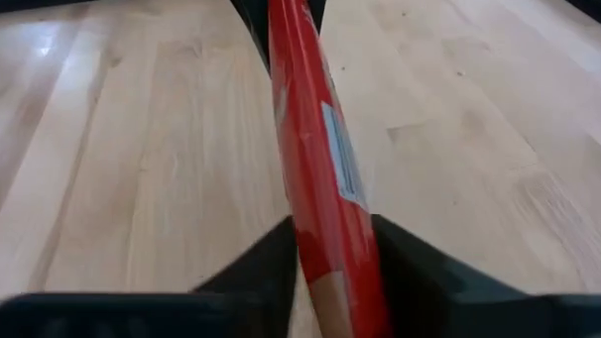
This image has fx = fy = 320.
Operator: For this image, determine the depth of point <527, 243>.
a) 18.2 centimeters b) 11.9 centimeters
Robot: a)
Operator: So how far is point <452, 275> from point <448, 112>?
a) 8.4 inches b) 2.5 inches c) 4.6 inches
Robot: a)
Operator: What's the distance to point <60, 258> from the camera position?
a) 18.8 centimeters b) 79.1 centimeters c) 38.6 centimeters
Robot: a)
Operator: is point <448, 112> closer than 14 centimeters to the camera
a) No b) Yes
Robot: a)
